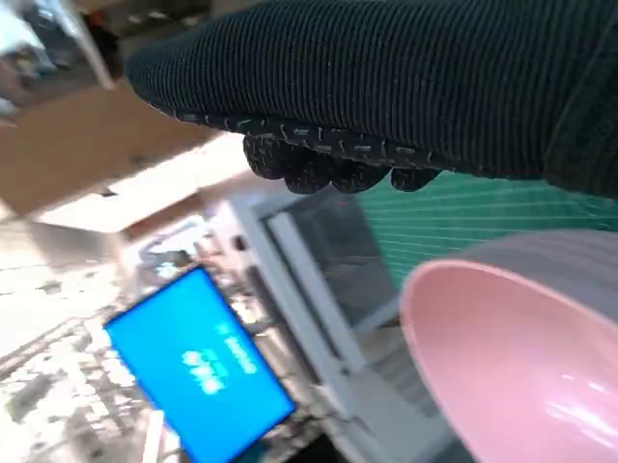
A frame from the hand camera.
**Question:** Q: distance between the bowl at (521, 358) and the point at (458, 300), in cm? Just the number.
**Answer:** 4.9

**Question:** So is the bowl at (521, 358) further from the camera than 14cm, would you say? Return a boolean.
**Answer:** True

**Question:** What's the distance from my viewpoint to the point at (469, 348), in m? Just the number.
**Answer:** 0.226

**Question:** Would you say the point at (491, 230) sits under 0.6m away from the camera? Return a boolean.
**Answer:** True

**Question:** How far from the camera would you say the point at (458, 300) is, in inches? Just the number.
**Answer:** 8.4

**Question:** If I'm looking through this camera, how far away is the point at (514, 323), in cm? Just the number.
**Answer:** 21.1

